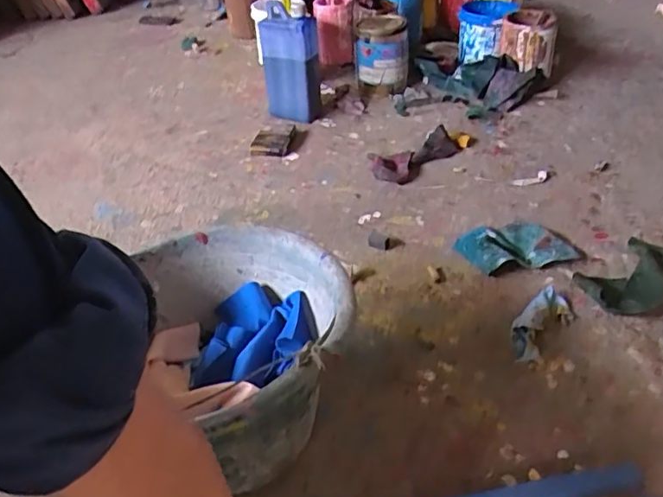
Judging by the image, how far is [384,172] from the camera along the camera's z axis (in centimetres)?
94.8

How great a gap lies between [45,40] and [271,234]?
4.895ft

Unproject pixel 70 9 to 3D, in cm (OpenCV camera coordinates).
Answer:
(-81.0, -74.3, 178.0)

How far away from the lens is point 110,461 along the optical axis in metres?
0.219

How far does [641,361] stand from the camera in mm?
616

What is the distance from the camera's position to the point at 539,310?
2.178 feet

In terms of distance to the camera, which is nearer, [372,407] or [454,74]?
[372,407]

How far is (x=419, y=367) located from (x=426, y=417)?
0.062m

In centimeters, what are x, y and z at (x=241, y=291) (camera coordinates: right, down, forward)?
(-9.4, 4.5, 60.6)

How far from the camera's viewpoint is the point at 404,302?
0.715 metres

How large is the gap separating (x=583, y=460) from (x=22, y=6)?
1904 millimetres

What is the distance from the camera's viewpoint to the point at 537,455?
1.761 ft

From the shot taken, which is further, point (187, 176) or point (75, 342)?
point (187, 176)

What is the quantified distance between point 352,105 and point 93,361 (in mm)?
1051

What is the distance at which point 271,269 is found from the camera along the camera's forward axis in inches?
23.58

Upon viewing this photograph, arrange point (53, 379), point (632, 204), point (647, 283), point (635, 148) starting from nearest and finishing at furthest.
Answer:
point (53, 379)
point (647, 283)
point (632, 204)
point (635, 148)

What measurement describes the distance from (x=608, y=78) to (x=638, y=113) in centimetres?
15.7

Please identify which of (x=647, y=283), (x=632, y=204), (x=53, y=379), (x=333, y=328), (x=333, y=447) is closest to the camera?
(x=53, y=379)

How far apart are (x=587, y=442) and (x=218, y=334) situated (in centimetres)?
36.5

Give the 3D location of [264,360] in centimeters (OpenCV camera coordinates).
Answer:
(-6.4, 10.6, 55.2)

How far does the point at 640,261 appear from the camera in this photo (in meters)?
0.732

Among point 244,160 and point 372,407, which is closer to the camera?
point 372,407

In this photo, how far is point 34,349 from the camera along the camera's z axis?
183 millimetres
